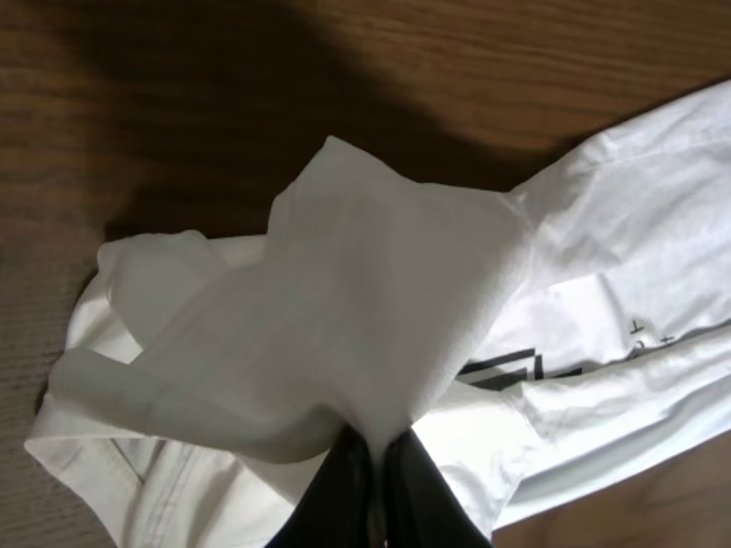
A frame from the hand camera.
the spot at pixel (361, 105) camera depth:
0.232 m
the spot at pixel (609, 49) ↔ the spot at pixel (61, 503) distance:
0.362 m
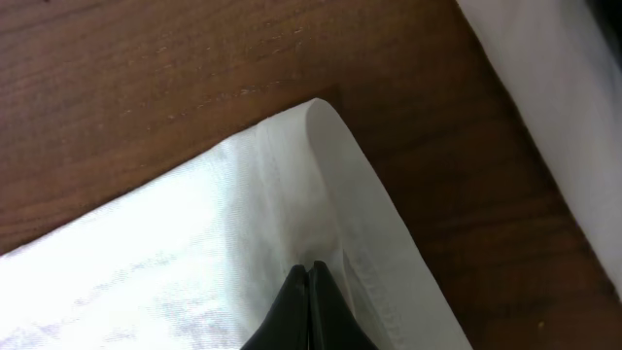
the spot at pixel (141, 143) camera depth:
0.117 m
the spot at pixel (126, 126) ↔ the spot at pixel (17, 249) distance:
0.072 m
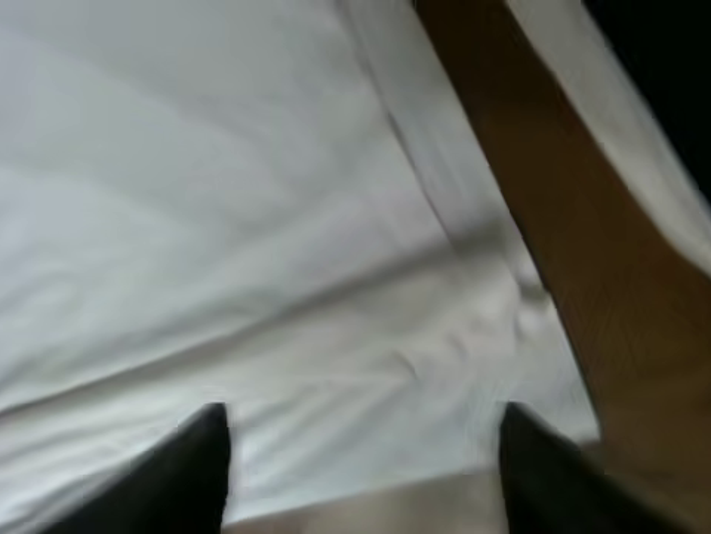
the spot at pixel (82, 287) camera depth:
0.245 m
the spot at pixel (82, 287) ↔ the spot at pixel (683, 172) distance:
0.279 m
